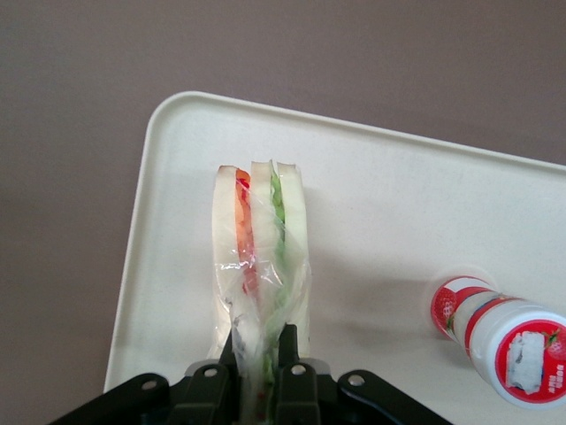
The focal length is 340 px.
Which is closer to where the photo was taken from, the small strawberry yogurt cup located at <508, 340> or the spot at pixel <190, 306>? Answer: The small strawberry yogurt cup located at <508, 340>.
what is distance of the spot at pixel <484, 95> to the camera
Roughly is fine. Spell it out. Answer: Twenty-five centimetres.
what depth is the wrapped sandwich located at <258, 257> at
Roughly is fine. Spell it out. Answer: Seventeen centimetres.
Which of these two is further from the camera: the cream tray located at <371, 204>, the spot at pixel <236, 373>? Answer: The cream tray located at <371, 204>.
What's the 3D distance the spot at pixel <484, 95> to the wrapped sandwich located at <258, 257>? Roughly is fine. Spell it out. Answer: Twenty-one centimetres.
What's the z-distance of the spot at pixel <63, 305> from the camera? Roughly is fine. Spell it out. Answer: Twenty-seven centimetres.
